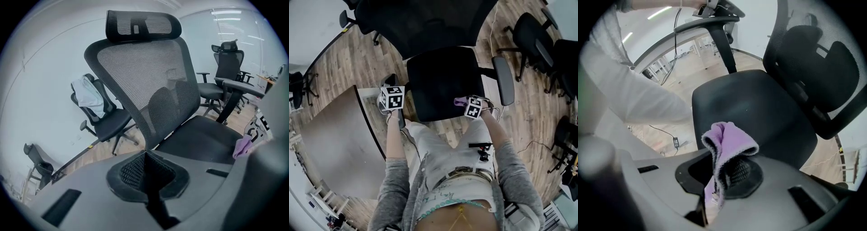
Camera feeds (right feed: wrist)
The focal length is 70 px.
Is the separation between the chair seat at [759, 113] and the camera under 31 centimeters? (Y/N)
Answer:
Y.
From where this photo was taken, how far away is the spot at [699, 65]?
Answer:
155.2 centimeters.
Which one is closer up, the spot at [699, 66] or the spot at [773, 145]?
Answer:
The spot at [773, 145].
the depth at the spot at [723, 101]?
Answer:
26.0 centimeters.
